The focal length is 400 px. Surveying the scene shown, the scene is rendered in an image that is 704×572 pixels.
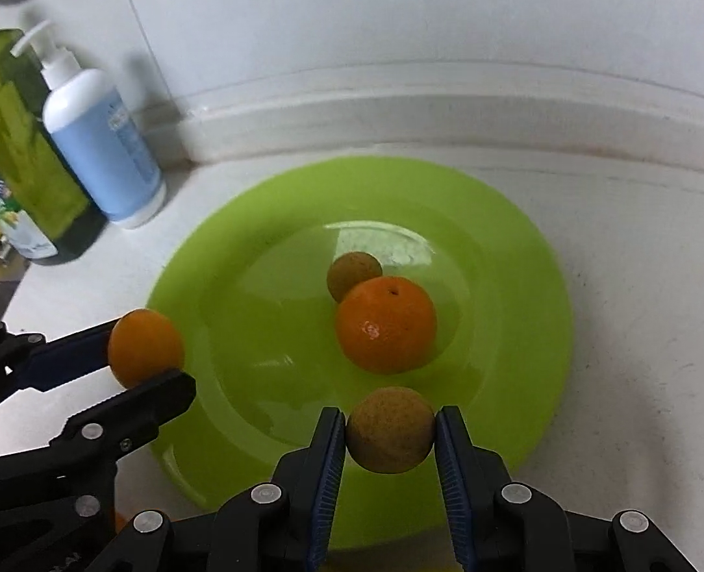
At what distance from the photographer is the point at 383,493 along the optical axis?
0.136 meters

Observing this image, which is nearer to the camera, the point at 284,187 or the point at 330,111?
the point at 284,187

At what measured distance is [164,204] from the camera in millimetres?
309

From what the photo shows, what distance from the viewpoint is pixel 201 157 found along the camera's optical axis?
0.327 m

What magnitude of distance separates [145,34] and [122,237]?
6.66 inches

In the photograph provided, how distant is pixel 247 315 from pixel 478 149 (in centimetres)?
19.8

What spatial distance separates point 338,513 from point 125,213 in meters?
0.271

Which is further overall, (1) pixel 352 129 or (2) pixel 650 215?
(1) pixel 352 129

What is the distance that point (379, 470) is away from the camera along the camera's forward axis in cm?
10.8

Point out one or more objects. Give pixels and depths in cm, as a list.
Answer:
- brown fruit (391, 430): 10.5 cm
- green plate (521, 280): 17.8 cm

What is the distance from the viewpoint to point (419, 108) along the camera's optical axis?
0.261 metres

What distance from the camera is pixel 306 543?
0.064 meters

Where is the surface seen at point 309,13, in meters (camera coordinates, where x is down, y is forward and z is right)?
(-0.186, 0.227, -0.033)

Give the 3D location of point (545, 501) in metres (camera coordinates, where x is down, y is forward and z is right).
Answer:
(0.043, 0.065, 0.038)

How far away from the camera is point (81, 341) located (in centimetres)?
13.5

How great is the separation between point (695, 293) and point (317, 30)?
0.294 meters

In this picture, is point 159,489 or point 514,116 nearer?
point 159,489

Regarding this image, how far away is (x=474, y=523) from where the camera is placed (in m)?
0.064
